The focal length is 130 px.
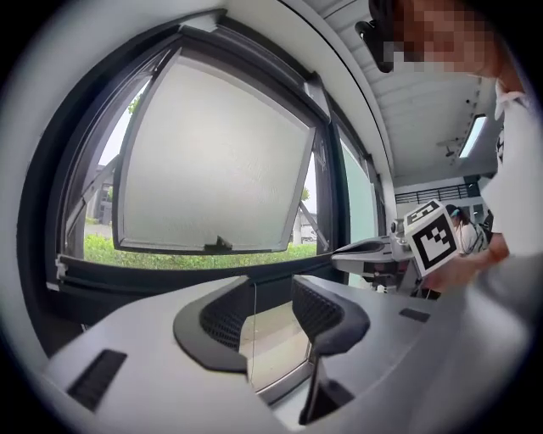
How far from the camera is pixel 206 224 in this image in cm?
49.0

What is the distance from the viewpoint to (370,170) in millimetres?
1778

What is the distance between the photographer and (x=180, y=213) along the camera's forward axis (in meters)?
0.42

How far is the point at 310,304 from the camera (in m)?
0.09

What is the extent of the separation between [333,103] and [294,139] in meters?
1.01

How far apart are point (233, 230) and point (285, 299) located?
0.36 m

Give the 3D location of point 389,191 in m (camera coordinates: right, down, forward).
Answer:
(2.644, -0.552, 2.235)

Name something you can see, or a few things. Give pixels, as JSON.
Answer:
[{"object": "cord", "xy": [254, 326]}]

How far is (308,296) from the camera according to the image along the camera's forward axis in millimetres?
89

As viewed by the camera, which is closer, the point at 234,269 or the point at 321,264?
the point at 234,269

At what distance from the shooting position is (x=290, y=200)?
733 mm

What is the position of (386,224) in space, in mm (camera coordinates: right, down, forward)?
(2489, 182, 2199)

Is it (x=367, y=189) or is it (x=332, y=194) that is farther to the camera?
(x=367, y=189)

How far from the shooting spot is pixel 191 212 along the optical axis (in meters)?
0.45

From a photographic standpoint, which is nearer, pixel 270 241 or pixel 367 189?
pixel 270 241

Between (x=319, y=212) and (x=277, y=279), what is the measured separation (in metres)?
0.44

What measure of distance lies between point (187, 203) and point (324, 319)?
520 mm

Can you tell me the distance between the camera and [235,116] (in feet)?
1.47
